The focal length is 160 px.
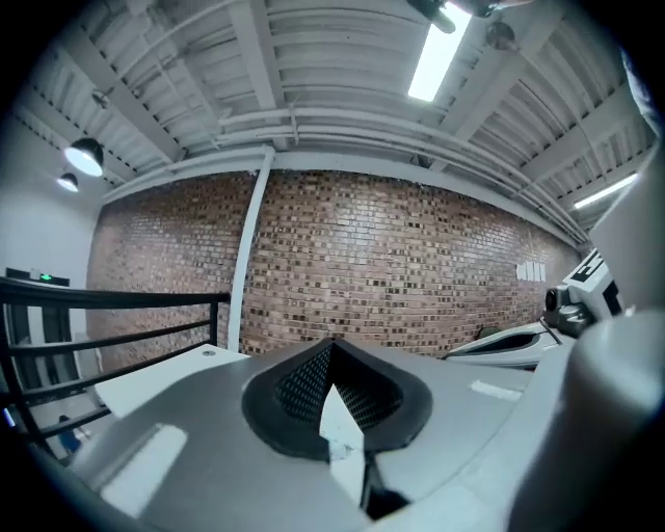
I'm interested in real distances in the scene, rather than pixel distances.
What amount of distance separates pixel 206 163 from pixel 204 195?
20.54 inches

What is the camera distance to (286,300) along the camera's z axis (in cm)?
133.4

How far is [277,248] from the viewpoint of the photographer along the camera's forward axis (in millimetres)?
1404

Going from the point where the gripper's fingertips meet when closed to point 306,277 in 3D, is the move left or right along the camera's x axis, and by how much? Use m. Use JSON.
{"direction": "left", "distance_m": 0.251}

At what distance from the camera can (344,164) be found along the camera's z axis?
1558mm

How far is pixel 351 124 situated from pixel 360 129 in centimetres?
33.4

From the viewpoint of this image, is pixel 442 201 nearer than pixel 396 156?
Yes

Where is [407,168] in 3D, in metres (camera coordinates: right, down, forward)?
(0.871, -1.120, 1.576)

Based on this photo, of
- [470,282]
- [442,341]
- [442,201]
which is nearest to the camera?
[442,341]

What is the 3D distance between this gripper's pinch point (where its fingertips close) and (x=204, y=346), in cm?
91.0

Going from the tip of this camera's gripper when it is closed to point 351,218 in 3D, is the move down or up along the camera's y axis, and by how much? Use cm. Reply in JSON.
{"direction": "up", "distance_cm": 49.0}

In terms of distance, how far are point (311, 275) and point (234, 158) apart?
5.785 feet

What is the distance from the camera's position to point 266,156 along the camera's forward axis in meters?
1.389

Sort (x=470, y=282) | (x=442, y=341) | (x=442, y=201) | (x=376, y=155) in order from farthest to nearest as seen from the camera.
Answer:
(x=376, y=155), (x=442, y=201), (x=470, y=282), (x=442, y=341)

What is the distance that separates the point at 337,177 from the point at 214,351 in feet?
5.768

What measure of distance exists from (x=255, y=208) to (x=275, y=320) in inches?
40.58

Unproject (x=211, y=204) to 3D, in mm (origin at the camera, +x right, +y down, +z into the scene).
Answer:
(-1388, -683, 1458)

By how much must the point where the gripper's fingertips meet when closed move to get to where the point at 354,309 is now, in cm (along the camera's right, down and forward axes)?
(17.9, 34.2, 122.6)

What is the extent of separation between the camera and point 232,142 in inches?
61.12

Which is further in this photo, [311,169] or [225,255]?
[311,169]

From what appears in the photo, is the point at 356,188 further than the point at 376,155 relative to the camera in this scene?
No

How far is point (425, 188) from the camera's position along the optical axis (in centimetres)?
154.9

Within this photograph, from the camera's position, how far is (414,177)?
156.1cm

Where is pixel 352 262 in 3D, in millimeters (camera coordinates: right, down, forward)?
(173, -15, 1401)

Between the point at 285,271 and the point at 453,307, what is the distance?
5.573 ft

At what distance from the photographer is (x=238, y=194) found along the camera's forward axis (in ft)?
4.864

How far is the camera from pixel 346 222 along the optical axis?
1.459 m
